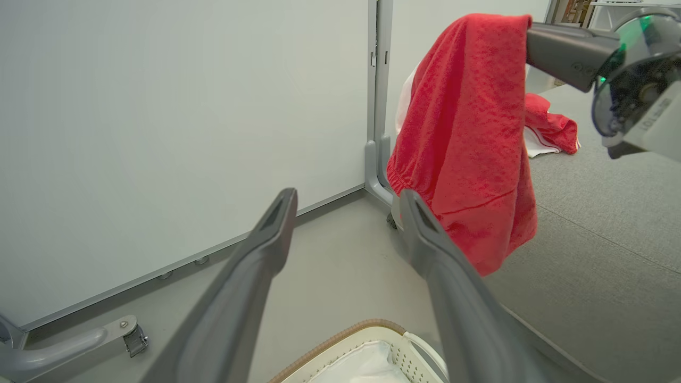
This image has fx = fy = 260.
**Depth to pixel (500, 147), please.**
Roughly 7.0 in.

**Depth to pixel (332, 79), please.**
Roughly 26.6 in.

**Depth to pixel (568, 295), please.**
Roughly 15.0 in.

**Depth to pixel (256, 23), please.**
Roughly 20.5 in.

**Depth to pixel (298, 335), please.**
Roughly 22.9 in.

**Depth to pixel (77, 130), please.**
Roughly 17.3 in.

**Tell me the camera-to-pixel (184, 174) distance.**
Roughly 23.0 in.

